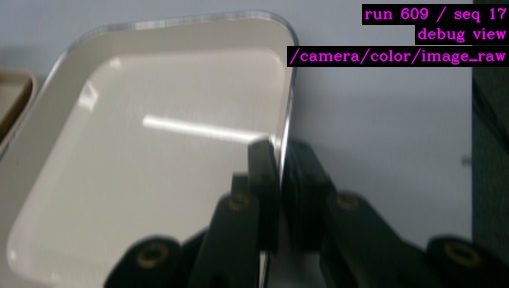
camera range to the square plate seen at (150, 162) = 0.140 m.
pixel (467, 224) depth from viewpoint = 0.087 m.
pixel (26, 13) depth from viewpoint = 0.283 m.
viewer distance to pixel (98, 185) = 0.147 m.
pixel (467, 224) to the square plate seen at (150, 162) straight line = 0.140 m.
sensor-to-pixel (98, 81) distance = 0.187 m.
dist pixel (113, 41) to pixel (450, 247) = 0.207 m.
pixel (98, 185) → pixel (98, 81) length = 0.083 m.
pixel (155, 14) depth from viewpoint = 0.202 m.
